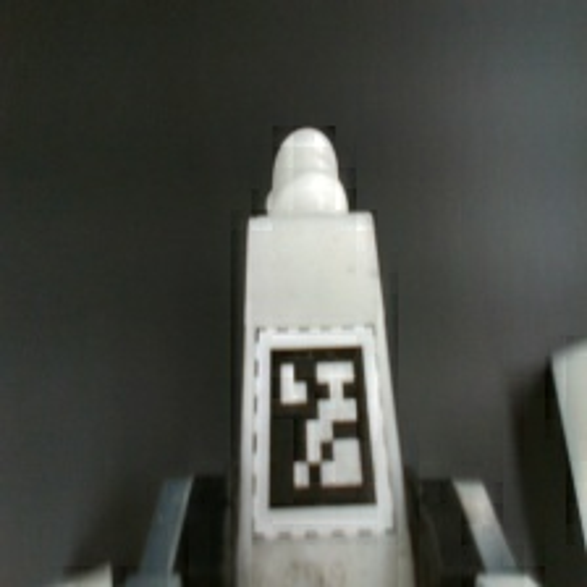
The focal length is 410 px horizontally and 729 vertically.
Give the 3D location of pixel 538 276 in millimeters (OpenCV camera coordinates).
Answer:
(108, -3, 186)

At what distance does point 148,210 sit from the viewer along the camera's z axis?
0.184m

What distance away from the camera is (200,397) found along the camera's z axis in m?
0.172

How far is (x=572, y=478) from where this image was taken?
171mm

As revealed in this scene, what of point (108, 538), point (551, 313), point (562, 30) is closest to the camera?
point (108, 538)

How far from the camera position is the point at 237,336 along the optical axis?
17.7 centimetres

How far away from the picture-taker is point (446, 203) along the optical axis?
0.189m

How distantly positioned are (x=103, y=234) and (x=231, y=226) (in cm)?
5.5

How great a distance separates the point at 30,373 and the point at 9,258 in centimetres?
3.1

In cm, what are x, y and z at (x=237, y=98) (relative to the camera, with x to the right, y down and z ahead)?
(-2.8, -5.0, 19.4)

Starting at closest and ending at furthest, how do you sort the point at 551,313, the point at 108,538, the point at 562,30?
the point at 108,538 → the point at 551,313 → the point at 562,30

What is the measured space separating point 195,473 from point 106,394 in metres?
0.041

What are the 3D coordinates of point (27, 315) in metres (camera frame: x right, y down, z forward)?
(-0.114, 0.006, 0.175)

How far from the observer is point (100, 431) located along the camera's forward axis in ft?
0.554

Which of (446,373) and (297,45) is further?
(297,45)

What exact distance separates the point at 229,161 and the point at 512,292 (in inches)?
5.15

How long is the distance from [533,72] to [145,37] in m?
0.188

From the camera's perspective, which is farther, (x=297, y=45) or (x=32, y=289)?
(x=297, y=45)

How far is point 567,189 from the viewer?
0.193 m

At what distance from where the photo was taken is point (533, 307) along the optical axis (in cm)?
18.3

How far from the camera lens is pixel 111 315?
0.577ft
